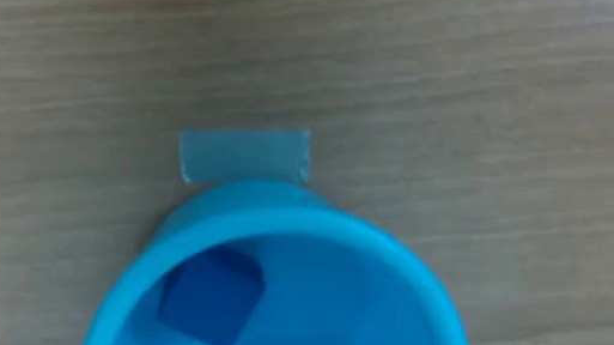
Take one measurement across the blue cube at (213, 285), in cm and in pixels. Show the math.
Real size ≈ 3.1 cm
Edges: (189, 336), (232, 249)
Size in the image = √((232 - 189)² + (336 - 249)²) = 97 px
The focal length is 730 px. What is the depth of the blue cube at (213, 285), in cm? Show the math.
Distance = focal length · real size / size in the image = 730 · 3.1 / 97 = 23.3 cm
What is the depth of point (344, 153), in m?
0.247
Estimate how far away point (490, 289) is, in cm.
26.1
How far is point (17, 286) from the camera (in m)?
0.253
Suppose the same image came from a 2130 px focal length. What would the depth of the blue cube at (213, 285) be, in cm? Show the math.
Distance = focal length · real size / size in the image = 2130 · 3.1 / 97 = 68.1 cm
